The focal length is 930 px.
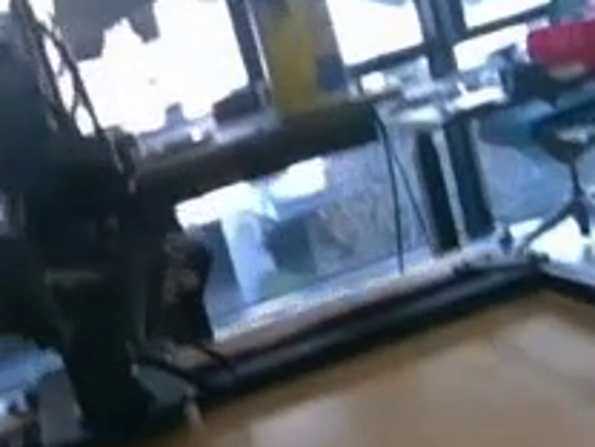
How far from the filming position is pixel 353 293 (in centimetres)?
89.7

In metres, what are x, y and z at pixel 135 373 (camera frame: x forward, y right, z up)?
(0.742, -0.132, -0.122)

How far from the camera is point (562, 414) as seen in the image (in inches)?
23.05

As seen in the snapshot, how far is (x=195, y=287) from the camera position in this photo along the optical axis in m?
0.646

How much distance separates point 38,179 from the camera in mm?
584

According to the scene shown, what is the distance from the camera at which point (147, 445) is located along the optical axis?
2.306 ft

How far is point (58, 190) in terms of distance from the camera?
1.902ft

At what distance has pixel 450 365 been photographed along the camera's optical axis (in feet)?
2.342

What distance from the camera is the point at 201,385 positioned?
2.450 feet

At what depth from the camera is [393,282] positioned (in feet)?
2.965

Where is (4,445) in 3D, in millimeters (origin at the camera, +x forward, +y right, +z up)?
(709, -235, -177)

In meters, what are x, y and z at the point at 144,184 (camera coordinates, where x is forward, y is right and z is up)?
(0.597, -0.099, 0.024)

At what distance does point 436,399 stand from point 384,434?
5.5 cm
